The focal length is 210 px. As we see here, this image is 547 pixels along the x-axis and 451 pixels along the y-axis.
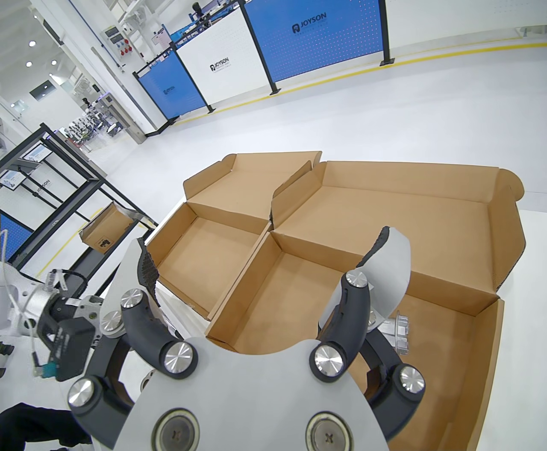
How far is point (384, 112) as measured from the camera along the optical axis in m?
1.68

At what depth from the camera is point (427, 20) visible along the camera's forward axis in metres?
1.86

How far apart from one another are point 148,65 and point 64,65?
6.288 ft

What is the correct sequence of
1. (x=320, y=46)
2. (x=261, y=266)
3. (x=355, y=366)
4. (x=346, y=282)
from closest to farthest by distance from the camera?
(x=346, y=282)
(x=355, y=366)
(x=261, y=266)
(x=320, y=46)

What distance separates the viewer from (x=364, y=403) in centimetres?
4.9

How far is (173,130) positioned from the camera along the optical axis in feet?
12.80

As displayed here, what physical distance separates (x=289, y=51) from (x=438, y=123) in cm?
213.8

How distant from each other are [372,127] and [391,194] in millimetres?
1495

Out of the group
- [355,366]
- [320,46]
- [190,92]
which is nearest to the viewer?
[355,366]

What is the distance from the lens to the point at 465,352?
22.2cm

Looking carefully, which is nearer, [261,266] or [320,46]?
[261,266]

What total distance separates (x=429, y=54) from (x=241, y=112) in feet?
7.83

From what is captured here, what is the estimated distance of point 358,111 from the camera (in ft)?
6.07

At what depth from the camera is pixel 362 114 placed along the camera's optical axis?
1.79 m

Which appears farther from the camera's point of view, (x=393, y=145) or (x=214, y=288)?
(x=393, y=145)

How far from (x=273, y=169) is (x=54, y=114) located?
5.13m

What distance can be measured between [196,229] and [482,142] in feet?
5.36

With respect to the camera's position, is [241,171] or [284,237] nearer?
[284,237]

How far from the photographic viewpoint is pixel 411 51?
212.3cm

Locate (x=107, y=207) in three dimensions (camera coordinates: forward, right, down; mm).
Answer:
(1420, -1078, -11)

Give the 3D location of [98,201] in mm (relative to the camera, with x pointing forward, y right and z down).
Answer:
(2823, -2285, -109)

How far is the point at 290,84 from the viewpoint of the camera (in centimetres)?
302.6

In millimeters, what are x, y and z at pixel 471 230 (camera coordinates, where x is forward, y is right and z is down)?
(273, 302, 31)
